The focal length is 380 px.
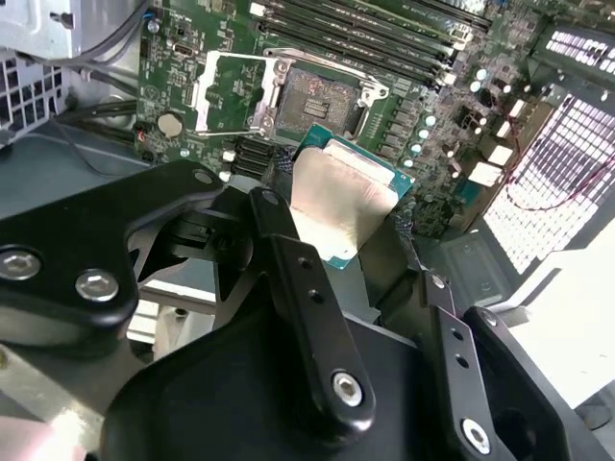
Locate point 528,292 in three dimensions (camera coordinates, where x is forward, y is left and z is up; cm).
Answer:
(24.9, -14.7, -4.2)

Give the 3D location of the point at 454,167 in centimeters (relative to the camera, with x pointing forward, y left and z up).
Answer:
(33.8, -13.1, 5.4)

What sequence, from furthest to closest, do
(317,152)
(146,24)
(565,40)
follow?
(146,24)
(565,40)
(317,152)

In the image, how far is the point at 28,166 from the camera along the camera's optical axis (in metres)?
0.288

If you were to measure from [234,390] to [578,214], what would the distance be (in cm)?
24.8

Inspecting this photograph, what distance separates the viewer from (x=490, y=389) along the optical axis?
9.8cm

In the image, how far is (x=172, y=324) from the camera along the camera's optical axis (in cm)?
43.6

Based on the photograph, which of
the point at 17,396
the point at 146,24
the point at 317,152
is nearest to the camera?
the point at 17,396

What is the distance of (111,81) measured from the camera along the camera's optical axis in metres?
0.319

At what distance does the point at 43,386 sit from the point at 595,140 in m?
0.293

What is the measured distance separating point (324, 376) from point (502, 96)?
31.3cm

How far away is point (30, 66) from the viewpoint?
0.880 feet

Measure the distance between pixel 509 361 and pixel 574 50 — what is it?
24.0 centimetres

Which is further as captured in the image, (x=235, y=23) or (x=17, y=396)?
(x=235, y=23)

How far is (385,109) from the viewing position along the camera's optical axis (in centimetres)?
31.3

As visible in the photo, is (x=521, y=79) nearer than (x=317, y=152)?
No

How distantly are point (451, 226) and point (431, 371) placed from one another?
0.957 feet

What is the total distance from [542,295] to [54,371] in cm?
27.2

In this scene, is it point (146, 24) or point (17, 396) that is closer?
point (17, 396)

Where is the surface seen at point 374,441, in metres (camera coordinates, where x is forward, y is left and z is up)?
(0.064, -0.011, -0.036)

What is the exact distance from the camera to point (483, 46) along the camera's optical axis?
0.284 meters

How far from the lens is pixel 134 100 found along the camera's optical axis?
0.326 m

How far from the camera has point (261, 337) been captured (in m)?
0.072
